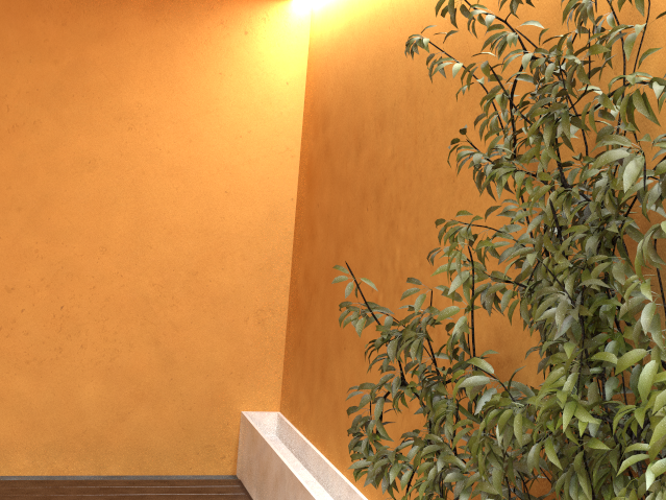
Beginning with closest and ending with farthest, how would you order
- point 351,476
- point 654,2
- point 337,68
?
point 654,2
point 351,476
point 337,68

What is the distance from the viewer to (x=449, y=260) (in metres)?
2.30

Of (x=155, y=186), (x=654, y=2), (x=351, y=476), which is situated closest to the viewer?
(x=654, y=2)

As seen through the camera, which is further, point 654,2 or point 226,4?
point 226,4

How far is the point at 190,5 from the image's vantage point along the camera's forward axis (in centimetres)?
555

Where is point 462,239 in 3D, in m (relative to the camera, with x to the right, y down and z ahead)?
(0.39, -0.03, 2.82)

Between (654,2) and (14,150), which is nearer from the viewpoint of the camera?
(654,2)

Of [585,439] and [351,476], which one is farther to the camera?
[351,476]

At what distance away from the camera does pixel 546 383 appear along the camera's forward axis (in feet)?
6.59

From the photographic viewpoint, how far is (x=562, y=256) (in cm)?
217

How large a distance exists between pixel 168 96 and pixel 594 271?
400cm

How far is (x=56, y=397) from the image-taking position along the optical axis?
5.49 meters

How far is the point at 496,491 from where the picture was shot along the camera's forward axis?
2236 mm

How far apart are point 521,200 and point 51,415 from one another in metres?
3.49

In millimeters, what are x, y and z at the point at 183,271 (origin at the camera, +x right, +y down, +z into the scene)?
(-917, 134, 5663)

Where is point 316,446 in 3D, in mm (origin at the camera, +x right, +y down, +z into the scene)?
(-94, 1073, 5147)

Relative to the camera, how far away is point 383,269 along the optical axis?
4329 mm

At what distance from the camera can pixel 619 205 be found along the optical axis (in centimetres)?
211

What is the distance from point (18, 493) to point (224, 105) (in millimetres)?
2532

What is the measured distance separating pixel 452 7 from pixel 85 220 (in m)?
3.16

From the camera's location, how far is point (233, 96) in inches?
223

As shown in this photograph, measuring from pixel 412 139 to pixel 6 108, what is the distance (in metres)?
2.57

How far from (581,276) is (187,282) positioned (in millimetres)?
3852
